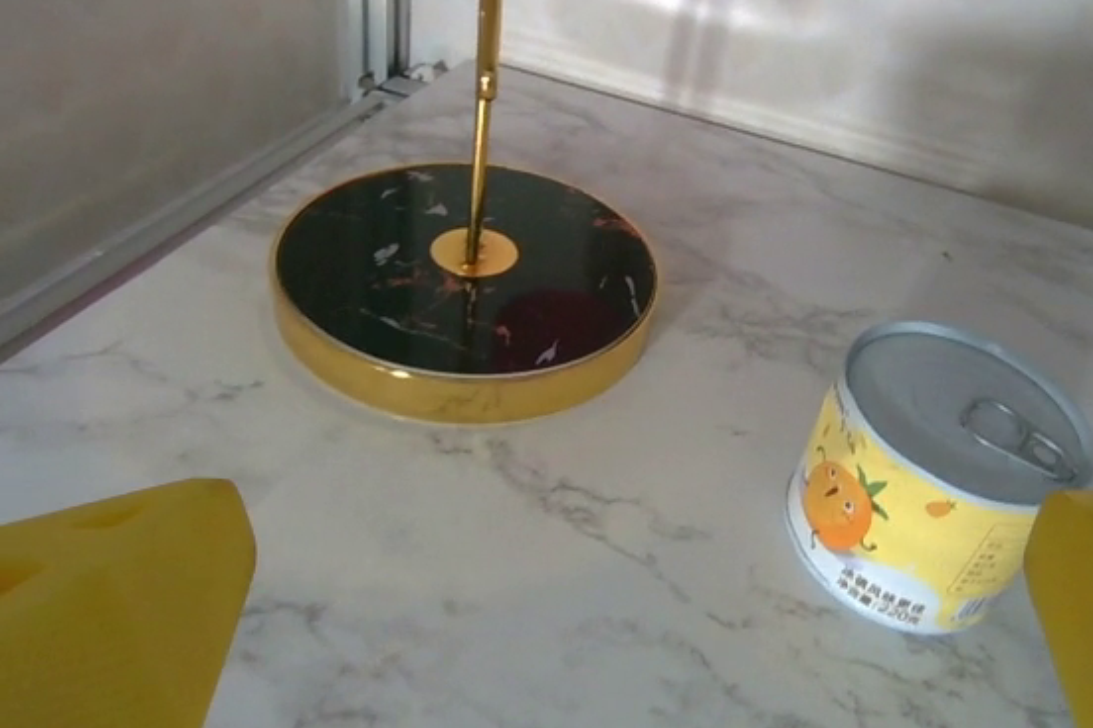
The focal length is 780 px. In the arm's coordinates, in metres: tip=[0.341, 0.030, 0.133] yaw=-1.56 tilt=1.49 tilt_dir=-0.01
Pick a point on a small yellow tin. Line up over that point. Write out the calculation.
Small yellow tin: pixel (935, 477)
Going straight down, the gripper lands: below the picture
Error right in the picture ≈ 0.089 m
Error up in the picture ≈ 0.077 m
Picture right, in the arm's axes = (cos(yaw), sin(yaw)) = (cos(-1.56), sin(-1.56)) = (0.011, -1.000)
Picture up, in the arm's axes = (-sin(yaw), cos(yaw)) = (1.000, 0.011)
Move = error right · picture right + error up · picture up = 0.089 · (0.011, -1.000) + 0.077 · (1.000, 0.011) = (0.078, -0.088) m
Target = tip + move = (0.341, 0.030) + (0.078, -0.088) = (0.419, -0.058) m
Distance to move = √(0.078² + (-0.088)²) = 0.118 m
Lined up to begin with (within 0.02 m)? 0.118 ≥ 0.02, so no
